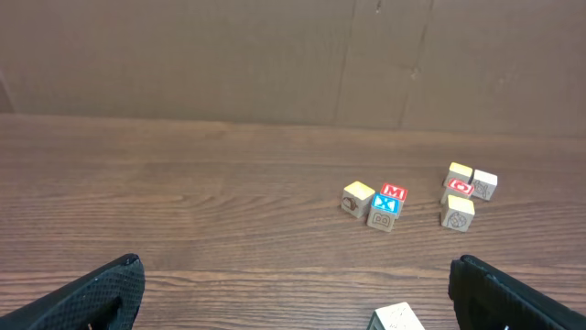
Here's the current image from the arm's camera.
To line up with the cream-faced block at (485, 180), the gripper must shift right.
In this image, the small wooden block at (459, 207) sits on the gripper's right.
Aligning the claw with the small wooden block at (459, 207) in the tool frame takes 20.4 cm to the right and 13.5 cm down.
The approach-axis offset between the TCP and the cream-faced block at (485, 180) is 30.8 cm.
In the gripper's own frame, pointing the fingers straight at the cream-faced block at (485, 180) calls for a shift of 27.9 cm to the right and 13.6 cm down.
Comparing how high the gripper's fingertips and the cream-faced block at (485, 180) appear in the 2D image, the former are lower.
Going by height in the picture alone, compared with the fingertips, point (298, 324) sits lower.
